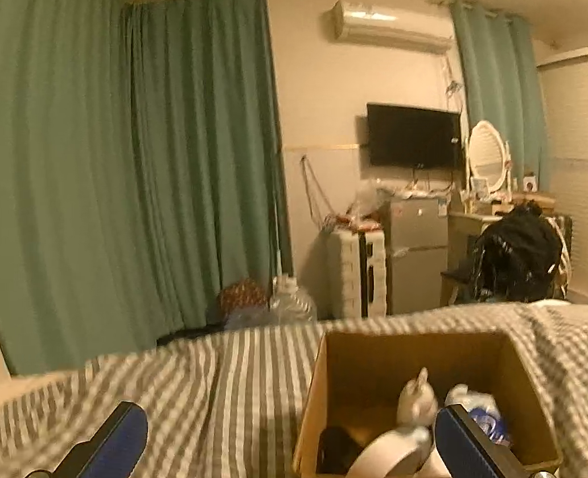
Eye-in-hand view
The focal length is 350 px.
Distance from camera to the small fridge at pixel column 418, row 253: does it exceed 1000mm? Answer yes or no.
yes
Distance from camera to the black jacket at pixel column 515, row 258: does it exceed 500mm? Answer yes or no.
yes
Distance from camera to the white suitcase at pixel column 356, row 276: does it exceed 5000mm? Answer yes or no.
no
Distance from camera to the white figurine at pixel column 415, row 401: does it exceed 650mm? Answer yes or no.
no
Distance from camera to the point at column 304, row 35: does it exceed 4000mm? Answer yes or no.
no
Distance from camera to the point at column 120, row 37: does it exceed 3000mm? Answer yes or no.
no
